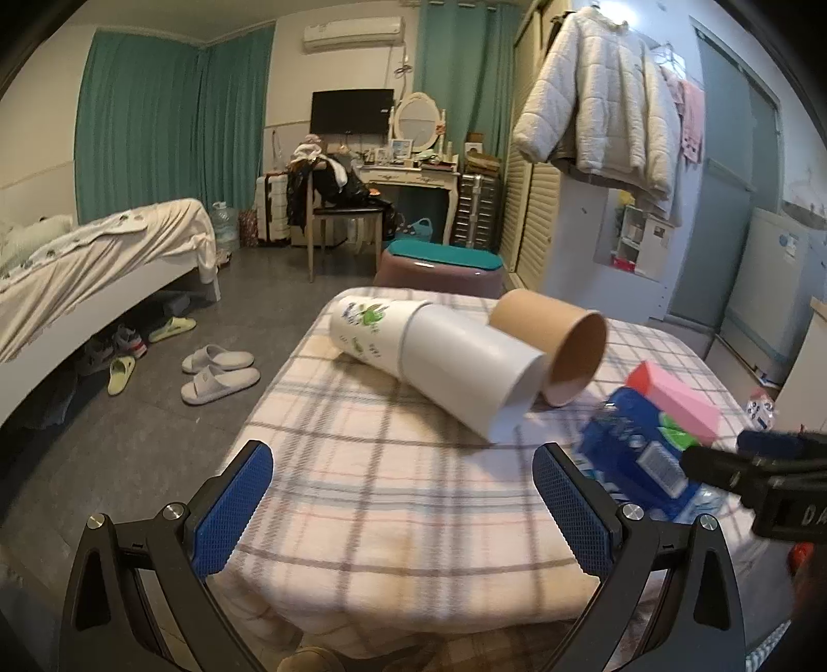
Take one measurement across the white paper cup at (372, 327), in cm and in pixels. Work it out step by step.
Physical size ≈ 5.6 cm
Endpoints: (361, 361), (383, 299)
Size in the image = √((383 - 361)² + (361 - 299)²) = 66 px
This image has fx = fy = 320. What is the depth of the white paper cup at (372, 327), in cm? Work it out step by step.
Depth = focal length × physical size / size in the image = 320 × 5.6 / 66 = 27.2 cm
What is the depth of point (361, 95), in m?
2.037
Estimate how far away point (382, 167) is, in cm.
207.3
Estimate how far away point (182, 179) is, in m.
2.412
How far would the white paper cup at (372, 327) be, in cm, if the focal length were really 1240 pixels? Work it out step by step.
Depth = focal length × physical size / size in the image = 1240 × 5.6 / 66 = 105.2 cm
